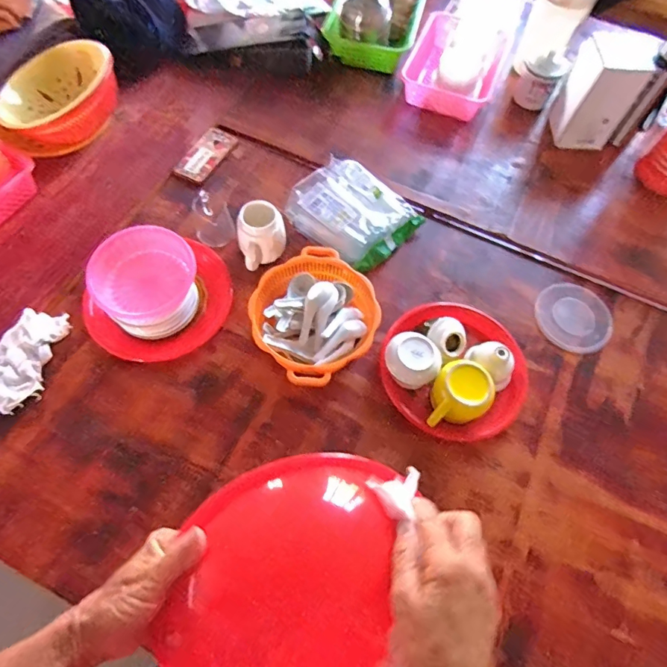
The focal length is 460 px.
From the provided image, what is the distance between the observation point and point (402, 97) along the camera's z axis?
111.9 centimetres

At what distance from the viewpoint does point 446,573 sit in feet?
0.976

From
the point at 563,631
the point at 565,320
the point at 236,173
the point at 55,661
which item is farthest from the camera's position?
the point at 236,173

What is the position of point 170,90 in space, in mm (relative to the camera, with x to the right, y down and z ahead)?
(-397, -591, 1111)

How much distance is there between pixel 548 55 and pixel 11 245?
1.221 meters

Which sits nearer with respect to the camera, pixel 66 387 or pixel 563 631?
pixel 563 631

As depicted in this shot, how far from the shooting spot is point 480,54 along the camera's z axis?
109.1 cm

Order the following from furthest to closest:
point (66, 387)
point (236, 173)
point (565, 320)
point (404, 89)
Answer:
point (404, 89), point (236, 173), point (565, 320), point (66, 387)

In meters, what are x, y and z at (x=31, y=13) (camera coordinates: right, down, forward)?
(-0.670, -0.710, 1.013)

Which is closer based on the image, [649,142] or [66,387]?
[66,387]

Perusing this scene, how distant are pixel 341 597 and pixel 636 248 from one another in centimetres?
90.7

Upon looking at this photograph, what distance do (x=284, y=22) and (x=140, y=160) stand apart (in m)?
0.495

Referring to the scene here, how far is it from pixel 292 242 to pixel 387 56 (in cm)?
59.4

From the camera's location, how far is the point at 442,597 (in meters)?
0.290

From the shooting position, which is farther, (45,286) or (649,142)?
(649,142)

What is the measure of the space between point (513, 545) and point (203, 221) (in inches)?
31.75

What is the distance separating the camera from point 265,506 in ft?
1.258

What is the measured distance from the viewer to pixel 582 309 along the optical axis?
0.874 metres

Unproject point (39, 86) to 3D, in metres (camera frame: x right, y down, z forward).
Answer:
(-0.644, -0.543, 1.001)

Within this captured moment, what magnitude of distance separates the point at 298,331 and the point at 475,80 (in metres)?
0.748

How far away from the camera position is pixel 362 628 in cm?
37.8

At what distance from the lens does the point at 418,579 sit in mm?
307

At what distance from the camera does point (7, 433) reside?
0.749 metres
